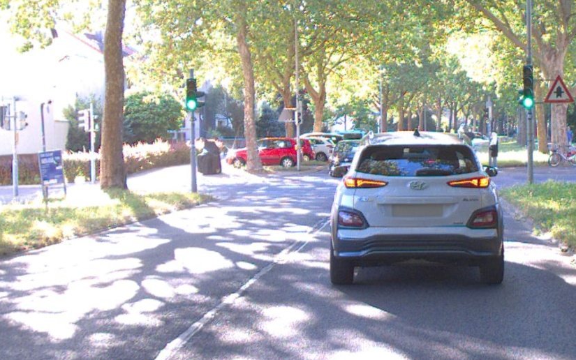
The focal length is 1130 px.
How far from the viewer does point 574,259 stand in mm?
13610

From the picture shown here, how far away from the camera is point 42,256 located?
16197 mm

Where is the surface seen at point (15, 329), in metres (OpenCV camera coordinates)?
(-2.22, 1.17, 9.69)

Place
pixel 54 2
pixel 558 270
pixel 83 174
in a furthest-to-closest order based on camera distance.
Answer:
pixel 83 174
pixel 54 2
pixel 558 270

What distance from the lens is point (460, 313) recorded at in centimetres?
988

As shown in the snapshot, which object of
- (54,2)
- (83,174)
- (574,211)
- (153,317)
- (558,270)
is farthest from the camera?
(83,174)

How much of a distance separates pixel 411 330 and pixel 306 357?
4.25ft

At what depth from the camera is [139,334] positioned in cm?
934

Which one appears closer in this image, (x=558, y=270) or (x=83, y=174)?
(x=558, y=270)

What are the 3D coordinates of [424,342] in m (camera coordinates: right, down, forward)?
(1.02, 1.16, 8.41)

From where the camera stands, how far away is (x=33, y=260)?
611 inches

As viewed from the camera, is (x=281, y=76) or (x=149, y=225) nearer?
(x=149, y=225)

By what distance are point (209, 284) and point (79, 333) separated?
321 cm

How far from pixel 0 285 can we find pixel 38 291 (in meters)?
0.97

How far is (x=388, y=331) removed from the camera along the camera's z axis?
8932mm

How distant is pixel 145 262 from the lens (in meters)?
14.8

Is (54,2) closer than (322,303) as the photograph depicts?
No

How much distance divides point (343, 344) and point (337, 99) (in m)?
71.5

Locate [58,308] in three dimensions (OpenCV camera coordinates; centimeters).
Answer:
(-210, 113, 1085)

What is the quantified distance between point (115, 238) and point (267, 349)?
10832 mm

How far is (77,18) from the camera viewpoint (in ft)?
124

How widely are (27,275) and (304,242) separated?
4.71 m

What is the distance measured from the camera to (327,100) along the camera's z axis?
79982mm
